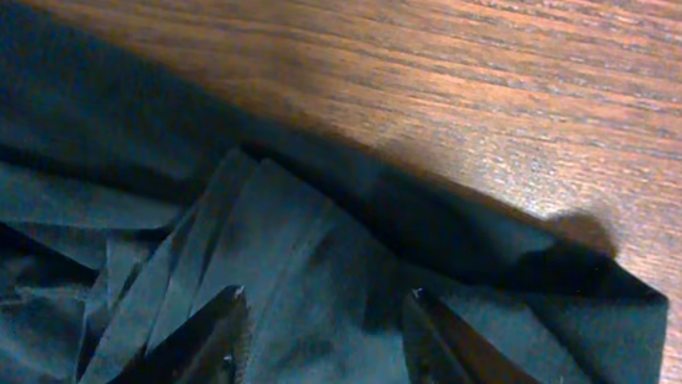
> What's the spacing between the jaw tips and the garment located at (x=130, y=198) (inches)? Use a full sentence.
Measured at the fingertips, my distance to the garment is 2.8 inches.
